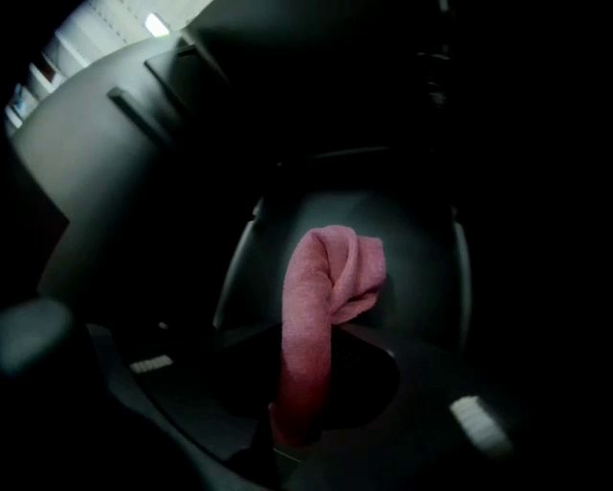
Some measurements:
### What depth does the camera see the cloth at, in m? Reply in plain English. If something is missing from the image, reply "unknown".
The depth is 0.075 m.

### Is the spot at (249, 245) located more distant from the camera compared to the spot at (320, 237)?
yep

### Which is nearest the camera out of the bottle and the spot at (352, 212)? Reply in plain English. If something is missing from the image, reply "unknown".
unknown

